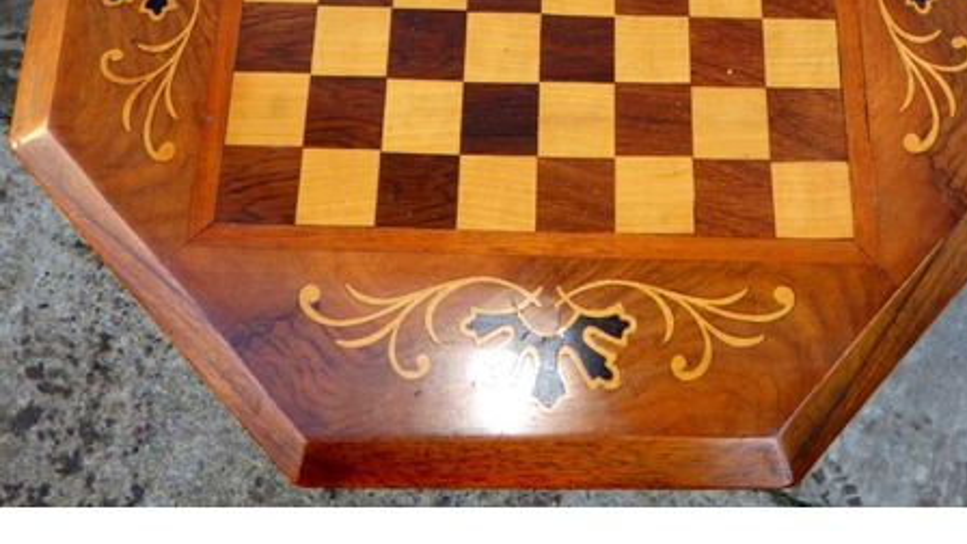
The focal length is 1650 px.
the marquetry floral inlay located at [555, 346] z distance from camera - 888 millimetres.
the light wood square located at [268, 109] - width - 51 millimetres.
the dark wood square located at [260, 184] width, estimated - 50 millimetres.
